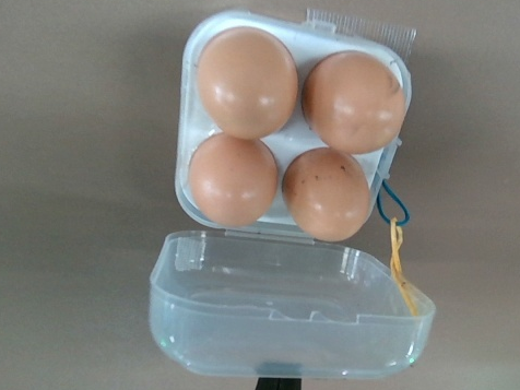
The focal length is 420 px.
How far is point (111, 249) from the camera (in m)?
0.26
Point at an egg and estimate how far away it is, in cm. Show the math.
Location: (247, 74)
Edge pixels: (247, 26), (247, 138)
Apparent size = 138 - 26 = 112 px
Physical size ≈ 4.5 cm
Depth = focal length * physical size / apparent size = 420 * 4.5 / 112 = 16.9 cm
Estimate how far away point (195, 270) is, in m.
0.21
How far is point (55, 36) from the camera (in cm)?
19.1
